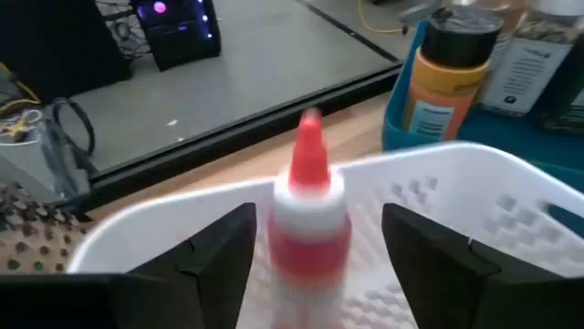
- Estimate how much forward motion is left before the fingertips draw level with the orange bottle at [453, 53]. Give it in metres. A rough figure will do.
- About 0.10 m, forward only.
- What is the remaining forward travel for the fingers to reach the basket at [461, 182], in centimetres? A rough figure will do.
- About 5 cm.
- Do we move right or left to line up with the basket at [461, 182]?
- Right, no doubt.
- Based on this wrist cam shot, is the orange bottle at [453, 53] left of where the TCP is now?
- No.
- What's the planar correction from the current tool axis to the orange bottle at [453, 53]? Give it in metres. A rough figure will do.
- It's 0.09 m to the right and 0.06 m up in the gripper's frame.
